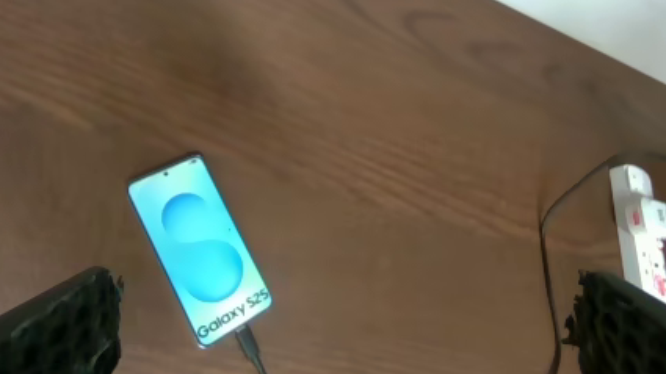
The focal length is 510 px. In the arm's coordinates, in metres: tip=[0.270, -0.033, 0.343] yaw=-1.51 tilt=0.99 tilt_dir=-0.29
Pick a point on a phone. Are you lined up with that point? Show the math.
Phone: at (190, 227)
Spot straight below the gripper: (119, 342)
Offset right in the image: about 0.037 m
Offset up in the image: about 0.089 m
Image right, in the arm's axes = (cos(yaw), sin(yaw)) = (cos(-1.51), sin(-1.51)) = (0.061, -0.998)
Image up, in the arm's axes = (-sin(yaw), cos(yaw)) = (0.998, 0.061)
Move = offset right * image right + offset up * image up = 0.037 * (0.061, -0.998) + 0.089 * (0.998, 0.061) = (0.091, -0.031) m
New position = tip + move = (0.270, -0.033) + (0.091, -0.031) = (0.361, -0.064) m
Length of the move = sqrt(0.091^2 + (-0.031)^2) = 0.096 m
Lined up (within 0.02 m)? 0.096 >= 0.02, so no
